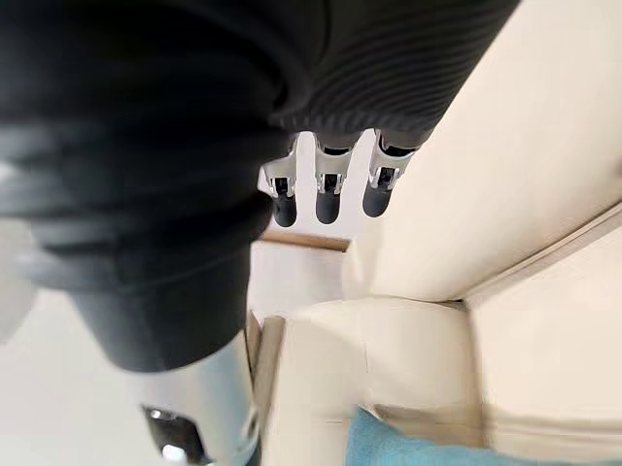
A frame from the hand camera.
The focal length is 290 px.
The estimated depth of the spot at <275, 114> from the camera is 6.2cm.
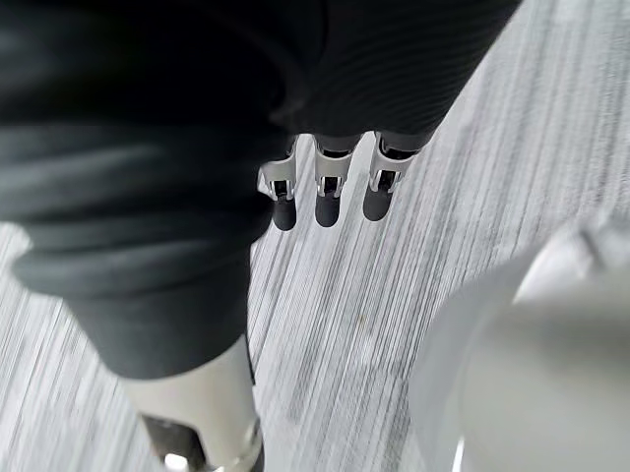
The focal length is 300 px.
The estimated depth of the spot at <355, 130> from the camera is 7.0cm.
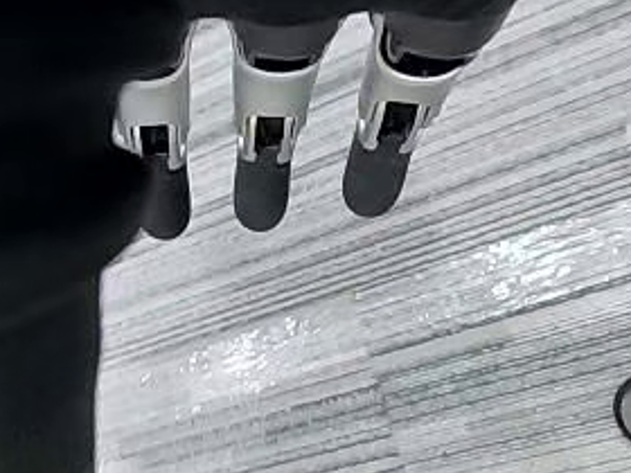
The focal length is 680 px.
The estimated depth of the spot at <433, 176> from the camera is 58.9cm.
